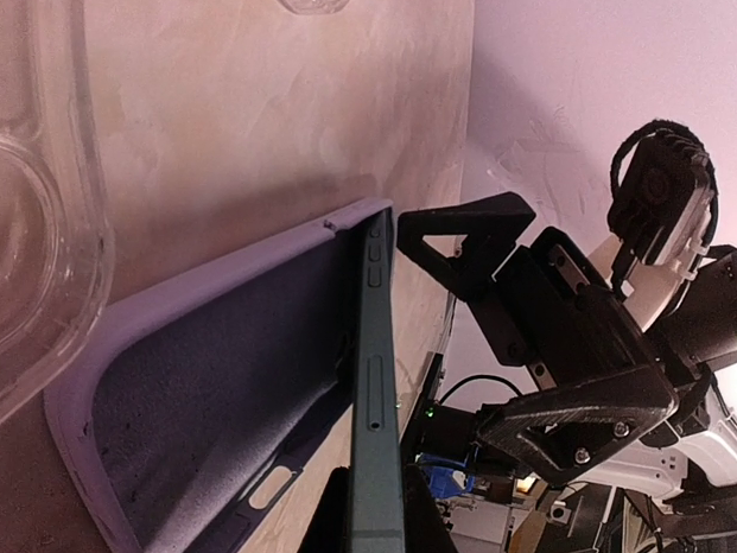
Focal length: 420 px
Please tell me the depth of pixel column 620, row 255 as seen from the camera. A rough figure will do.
170 mm
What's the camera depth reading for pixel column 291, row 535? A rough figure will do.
163 mm
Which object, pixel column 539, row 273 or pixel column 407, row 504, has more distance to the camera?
pixel column 539, row 273
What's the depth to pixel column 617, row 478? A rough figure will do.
379 mm
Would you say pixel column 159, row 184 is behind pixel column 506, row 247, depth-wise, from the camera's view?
no
